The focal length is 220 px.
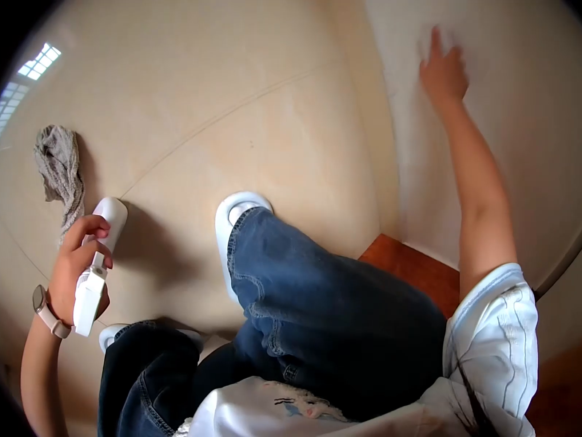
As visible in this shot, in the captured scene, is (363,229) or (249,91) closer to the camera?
(249,91)

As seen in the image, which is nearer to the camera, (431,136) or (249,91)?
(249,91)

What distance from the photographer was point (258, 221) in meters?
0.335

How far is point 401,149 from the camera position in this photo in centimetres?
50.3

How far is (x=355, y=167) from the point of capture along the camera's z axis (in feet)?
1.914

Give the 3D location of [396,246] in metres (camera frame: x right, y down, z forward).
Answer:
(0.394, 0.103, 0.769)

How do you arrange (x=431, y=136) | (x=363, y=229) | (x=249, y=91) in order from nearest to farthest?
(x=249, y=91)
(x=431, y=136)
(x=363, y=229)

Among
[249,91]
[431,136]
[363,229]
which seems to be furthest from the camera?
[363,229]

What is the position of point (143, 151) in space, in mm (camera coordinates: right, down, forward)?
(-232, -107, 281)

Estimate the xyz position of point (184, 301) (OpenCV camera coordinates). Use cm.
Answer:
(-23.2, 17.2, 41.5)

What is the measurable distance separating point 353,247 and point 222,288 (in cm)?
48.8

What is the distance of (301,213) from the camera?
1.798 ft

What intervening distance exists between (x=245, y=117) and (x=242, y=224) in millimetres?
191

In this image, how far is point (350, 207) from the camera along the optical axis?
649mm

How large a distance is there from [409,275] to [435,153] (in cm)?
42.8

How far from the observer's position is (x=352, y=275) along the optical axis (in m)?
0.189

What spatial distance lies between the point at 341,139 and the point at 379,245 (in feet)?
1.523

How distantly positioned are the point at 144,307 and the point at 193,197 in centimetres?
25.2

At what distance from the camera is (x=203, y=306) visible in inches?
17.21

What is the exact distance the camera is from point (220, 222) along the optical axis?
0.396 m

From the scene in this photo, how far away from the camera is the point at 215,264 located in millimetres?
427

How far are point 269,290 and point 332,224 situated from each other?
0.383 m
